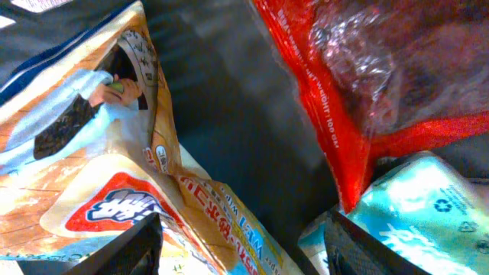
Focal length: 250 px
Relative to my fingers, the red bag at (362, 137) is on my right.
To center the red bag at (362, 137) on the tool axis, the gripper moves 0.046m right and 0.030m up.
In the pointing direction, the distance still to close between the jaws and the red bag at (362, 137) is 0.016m.
